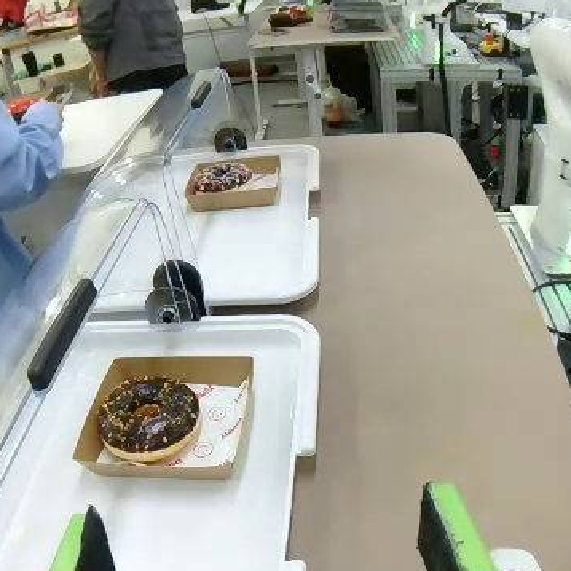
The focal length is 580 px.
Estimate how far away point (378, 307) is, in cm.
62.4
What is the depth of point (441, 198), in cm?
79.4
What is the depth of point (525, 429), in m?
0.460
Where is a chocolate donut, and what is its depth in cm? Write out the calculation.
Pixel: (150, 417)
Edge pixels: (98, 419), (198, 419)
Apparent size = 198 - 98 = 100 px
Actual size ≈ 9.1 cm
Depth = focal length × actual size / apparent size = 580 × 9.1 / 100 = 52.8 cm
